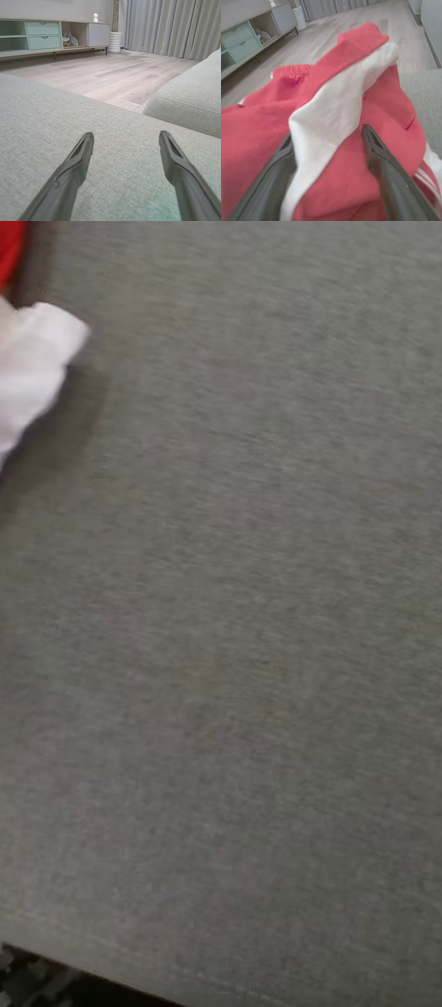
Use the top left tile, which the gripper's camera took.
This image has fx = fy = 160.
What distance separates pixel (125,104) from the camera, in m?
approx. 1.143 m
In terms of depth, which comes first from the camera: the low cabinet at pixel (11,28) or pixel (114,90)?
pixel (114,90)
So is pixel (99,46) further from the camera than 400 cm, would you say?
no
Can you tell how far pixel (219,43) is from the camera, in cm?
approx. 272.3 cm
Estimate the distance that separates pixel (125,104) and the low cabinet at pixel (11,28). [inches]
approx. 65.6 in
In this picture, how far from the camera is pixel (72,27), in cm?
approx. 259.5 cm
